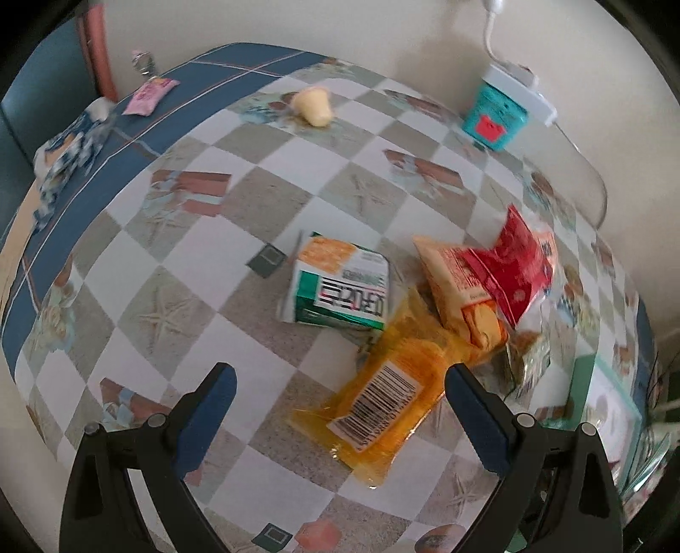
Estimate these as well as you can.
distance from camera to pixel x=456, y=158? Tell me briefly. About 27.0 centimetres.
How far is pixel x=442, y=136 from where the picture was taken? Tell me briefly. That's 28.5 centimetres.
I'd like the distance from the camera to pixel x=550, y=266. Tell me briefly. I'd estimate 16.2 centimetres.
Find the distance between pixel x=324, y=279 and pixel x=456, y=158. Tell me briefly. Estimated: 25.0 centimetres.
depth of pixel x=290, y=84
Tell me briefly. Looks like 28.0 centimetres.
Could you estimate how far pixel x=152, y=112 is from the camera? Tell me briefly. Approximately 23.2 centimetres.
